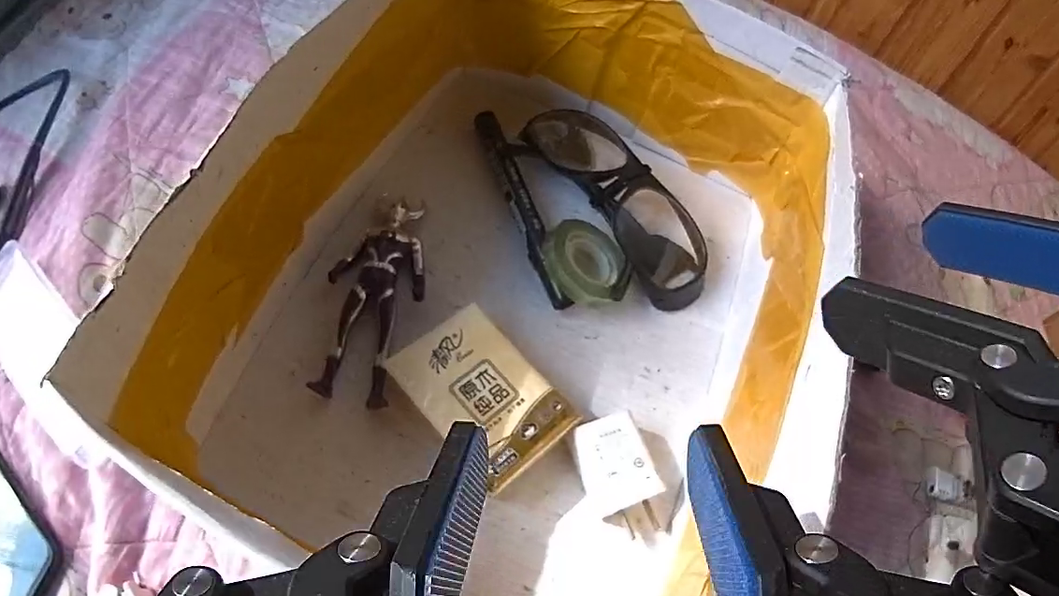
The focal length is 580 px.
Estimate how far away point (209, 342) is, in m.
0.203
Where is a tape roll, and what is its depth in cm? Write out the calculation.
Location: (582, 257)
Endpoints: (553, 230), (619, 297)
Size in the image = √((619 − 553)² + (297 − 230)²) = 94 px
True size ≈ 4.8 cm
Depth = focal length × true size / size in the image = 580 × 4.8 / 94 = 29.6 cm
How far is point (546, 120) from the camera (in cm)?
34.2
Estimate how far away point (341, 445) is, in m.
0.237
